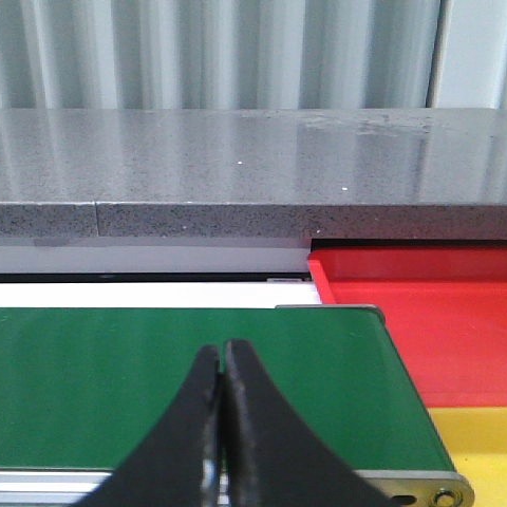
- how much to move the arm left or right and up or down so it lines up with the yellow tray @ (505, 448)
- Move 18.0 cm to the right and 16.9 cm down to align with the yellow tray @ (505, 448).
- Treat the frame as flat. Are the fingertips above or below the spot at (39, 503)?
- In the frame, the fingertips are above the spot at (39, 503).
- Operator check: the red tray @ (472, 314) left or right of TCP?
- Going by the photo, right.
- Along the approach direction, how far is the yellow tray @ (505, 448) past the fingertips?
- 16.4 cm from the fingertips.
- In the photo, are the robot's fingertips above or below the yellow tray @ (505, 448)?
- In the photo, the robot's fingertips are above the yellow tray @ (505, 448).
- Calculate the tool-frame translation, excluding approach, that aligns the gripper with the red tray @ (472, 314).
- To line the gripper up with the red tray @ (472, 314) in its own frame, it should move 23.6 cm to the right and 16.5 cm down.
